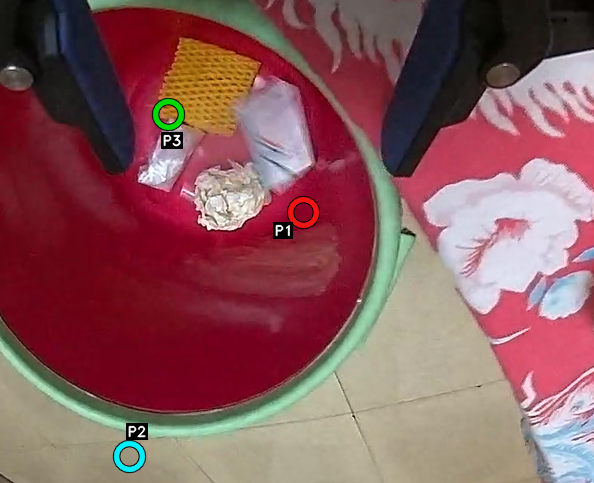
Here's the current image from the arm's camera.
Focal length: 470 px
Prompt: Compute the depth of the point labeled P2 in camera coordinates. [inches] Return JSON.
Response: {"answer_in": 48.8}

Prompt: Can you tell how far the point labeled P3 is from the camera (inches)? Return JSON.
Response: {"answer_in": 15.8}

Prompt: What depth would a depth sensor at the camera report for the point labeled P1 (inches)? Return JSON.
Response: {"answer_in": 15.8}

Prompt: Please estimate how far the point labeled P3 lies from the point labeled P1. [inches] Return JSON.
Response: {"answer_in": 5.9}

